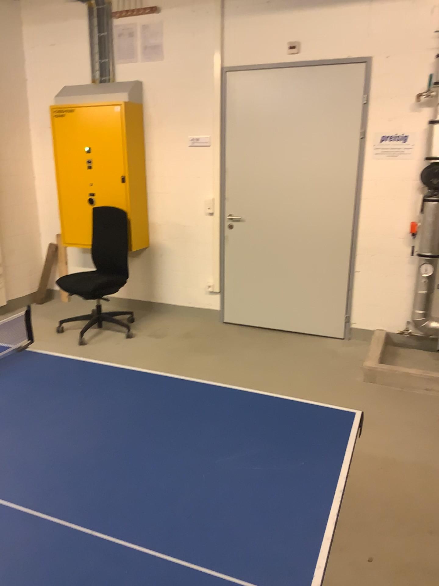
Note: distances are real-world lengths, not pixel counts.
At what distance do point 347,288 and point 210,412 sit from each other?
2.85 metres

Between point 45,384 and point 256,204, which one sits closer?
point 45,384

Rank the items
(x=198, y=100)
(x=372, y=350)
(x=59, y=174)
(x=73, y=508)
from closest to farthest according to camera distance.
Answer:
(x=73, y=508)
(x=372, y=350)
(x=198, y=100)
(x=59, y=174)

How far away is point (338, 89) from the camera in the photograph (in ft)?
12.4

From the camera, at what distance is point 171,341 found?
422cm

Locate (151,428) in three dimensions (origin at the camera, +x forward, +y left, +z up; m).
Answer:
(1.43, 0.20, -0.42)

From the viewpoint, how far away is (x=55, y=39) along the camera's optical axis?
4.67 meters

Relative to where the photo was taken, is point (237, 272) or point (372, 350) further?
point (237, 272)

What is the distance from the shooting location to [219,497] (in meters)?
1.14

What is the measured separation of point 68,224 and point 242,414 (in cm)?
366

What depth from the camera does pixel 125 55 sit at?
4379 millimetres

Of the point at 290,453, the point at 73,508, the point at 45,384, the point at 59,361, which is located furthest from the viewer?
the point at 59,361

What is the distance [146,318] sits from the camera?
471 centimetres

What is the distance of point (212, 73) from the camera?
13.5 ft

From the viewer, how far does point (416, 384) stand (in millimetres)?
3334

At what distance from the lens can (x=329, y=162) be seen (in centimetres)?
392

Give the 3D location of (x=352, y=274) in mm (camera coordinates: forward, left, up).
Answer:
(4082, -1123, 100)

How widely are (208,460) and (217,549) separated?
0.30 metres

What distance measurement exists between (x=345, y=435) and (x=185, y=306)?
3.49m

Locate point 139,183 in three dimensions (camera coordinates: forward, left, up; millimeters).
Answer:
(4586, 747, 976)

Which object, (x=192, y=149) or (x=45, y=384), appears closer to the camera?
(x=45, y=384)

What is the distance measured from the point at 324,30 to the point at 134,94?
5.63ft

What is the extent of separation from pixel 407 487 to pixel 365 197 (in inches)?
91.1
